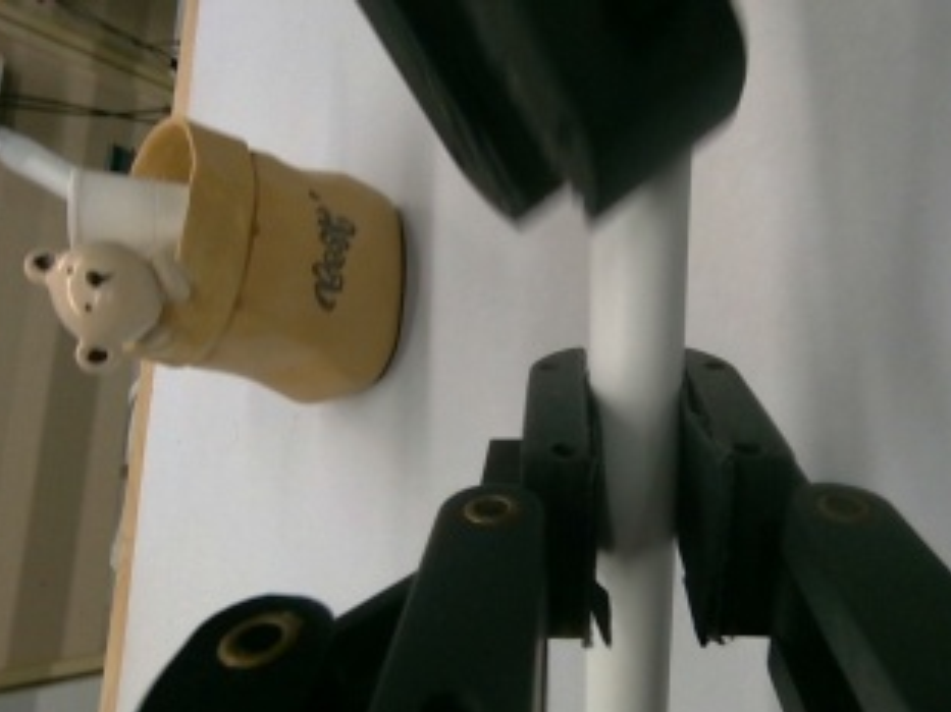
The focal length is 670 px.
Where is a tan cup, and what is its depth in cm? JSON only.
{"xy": [282, 322], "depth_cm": 20.8}
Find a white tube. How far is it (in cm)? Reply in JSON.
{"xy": [640, 236], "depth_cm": 8.4}
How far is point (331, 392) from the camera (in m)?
0.237
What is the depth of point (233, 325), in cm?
20.0
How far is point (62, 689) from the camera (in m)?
1.186
